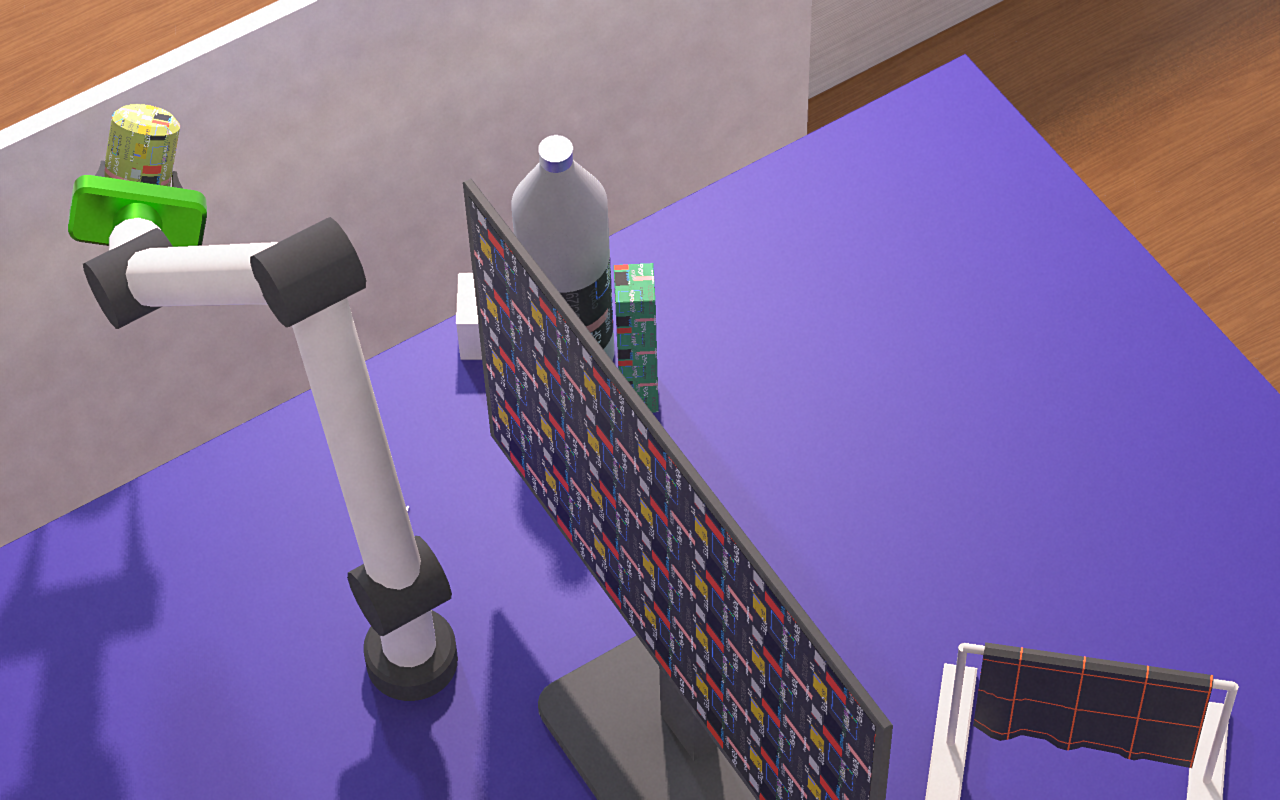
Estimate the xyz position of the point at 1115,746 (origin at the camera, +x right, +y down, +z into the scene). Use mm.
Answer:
(411, 300, 2608)

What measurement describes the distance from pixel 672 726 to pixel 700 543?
41.1cm

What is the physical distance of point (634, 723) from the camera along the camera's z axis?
270.1 centimetres

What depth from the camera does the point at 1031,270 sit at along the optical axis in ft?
9.813

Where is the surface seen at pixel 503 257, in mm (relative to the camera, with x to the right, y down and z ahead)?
(-110, -115, 2429)

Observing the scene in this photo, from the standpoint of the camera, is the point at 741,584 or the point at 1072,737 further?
the point at 1072,737

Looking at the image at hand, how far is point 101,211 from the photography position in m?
2.661

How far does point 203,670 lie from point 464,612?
244 mm

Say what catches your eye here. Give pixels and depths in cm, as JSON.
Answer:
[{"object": "box", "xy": [637, 329], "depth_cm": 279.0}]

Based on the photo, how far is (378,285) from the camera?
133.44 inches

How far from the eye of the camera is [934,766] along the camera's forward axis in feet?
8.752

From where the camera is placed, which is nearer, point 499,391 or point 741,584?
point 741,584

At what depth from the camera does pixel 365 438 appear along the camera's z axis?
2480mm

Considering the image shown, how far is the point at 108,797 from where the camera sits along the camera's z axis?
2681 mm

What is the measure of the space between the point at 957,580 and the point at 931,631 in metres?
0.060

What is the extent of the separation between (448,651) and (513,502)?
0.192 metres

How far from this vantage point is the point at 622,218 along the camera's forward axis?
11.700ft
